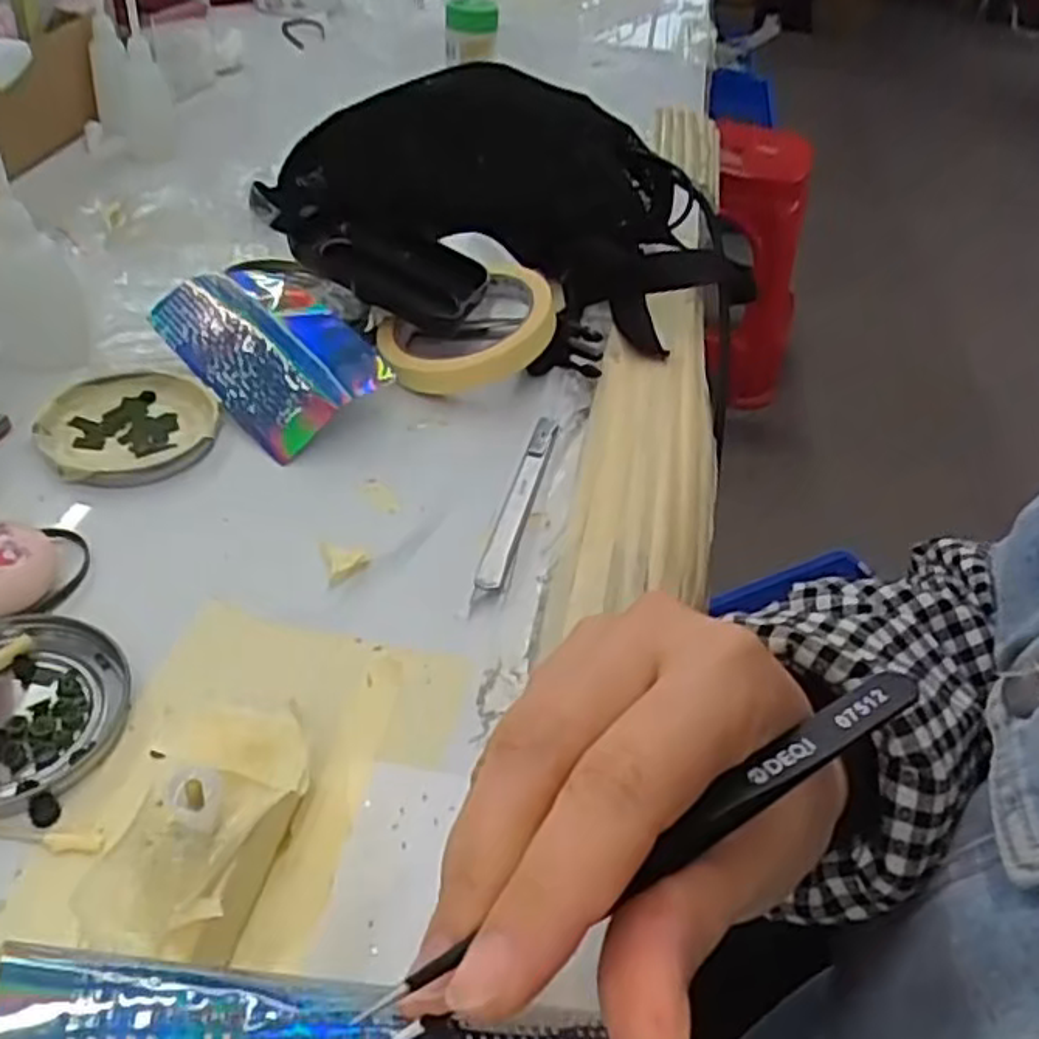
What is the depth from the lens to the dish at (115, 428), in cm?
42.6
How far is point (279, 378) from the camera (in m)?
0.448
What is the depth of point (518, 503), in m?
0.410
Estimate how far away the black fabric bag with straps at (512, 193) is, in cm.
57.7
